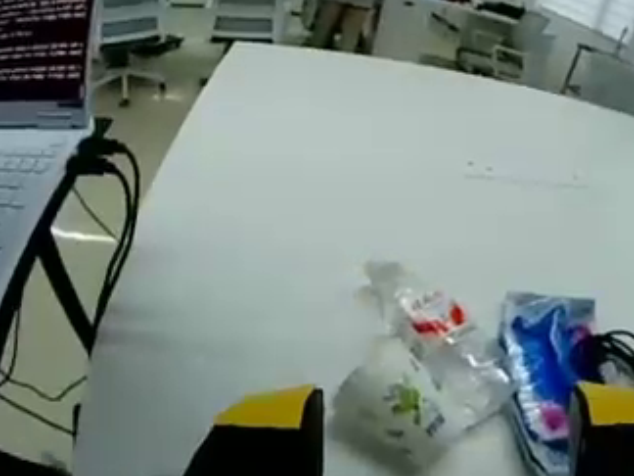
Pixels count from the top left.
Which sits closer to the camera, pixel [494, 396] or pixel [486, 38], in this frame? Pixel [494, 396]
I want to know how far pixel [472, 53] is from the camera. I need it in inches. 119.2 in
Let me check the distance from pixel [141, 226] to pixel [488, 375]. I need it in inches. 15.3 in
